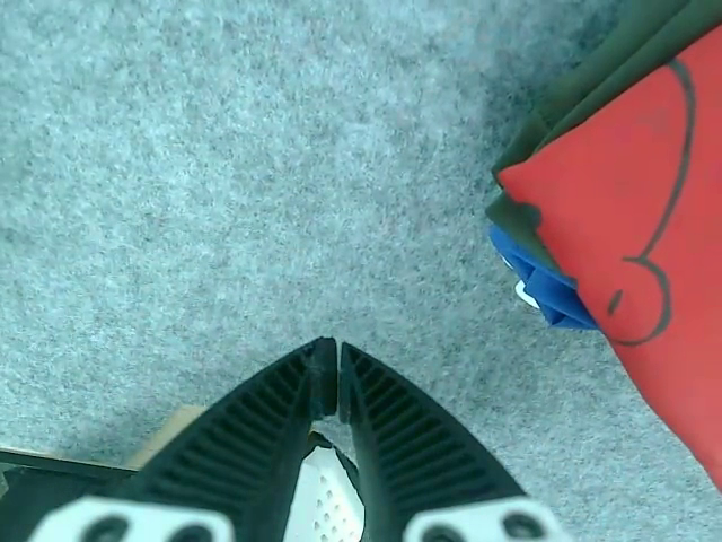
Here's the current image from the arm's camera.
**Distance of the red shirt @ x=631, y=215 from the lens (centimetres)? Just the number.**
13.4

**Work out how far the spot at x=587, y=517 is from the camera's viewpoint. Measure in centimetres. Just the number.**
28.2

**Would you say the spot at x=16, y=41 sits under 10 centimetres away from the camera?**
No.

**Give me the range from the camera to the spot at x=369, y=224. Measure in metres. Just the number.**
0.206

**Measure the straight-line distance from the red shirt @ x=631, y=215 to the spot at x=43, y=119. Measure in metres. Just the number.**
0.204

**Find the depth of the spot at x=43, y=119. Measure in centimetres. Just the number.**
19.1

